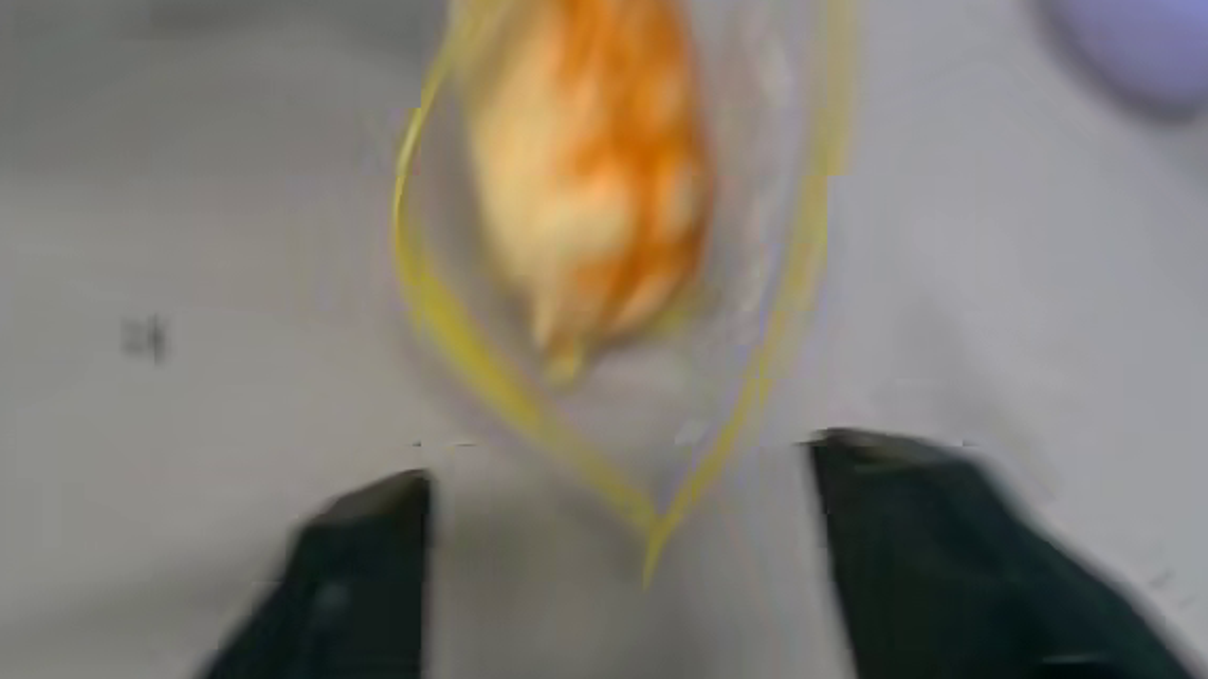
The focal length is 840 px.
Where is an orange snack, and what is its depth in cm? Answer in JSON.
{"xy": [589, 136], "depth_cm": 18.2}
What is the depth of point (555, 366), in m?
0.205
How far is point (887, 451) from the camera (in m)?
0.087
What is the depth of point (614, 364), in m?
0.211
